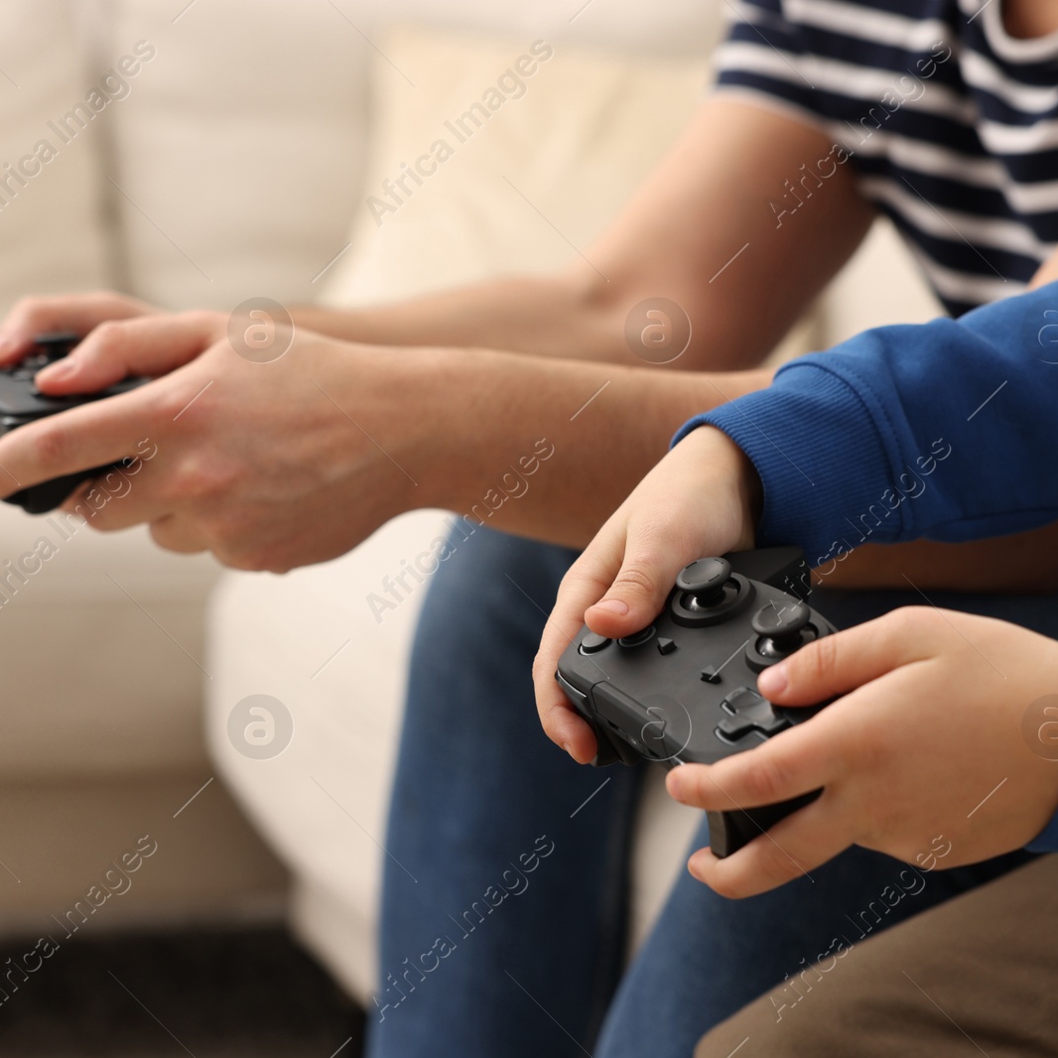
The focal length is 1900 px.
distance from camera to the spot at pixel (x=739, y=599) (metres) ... 0.687
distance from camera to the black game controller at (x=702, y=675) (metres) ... 0.671
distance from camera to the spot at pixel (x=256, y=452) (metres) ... 0.889
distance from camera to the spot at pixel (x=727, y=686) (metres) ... 0.667
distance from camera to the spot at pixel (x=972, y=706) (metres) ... 0.649
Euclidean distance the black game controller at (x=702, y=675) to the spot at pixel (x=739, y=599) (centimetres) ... 3.5
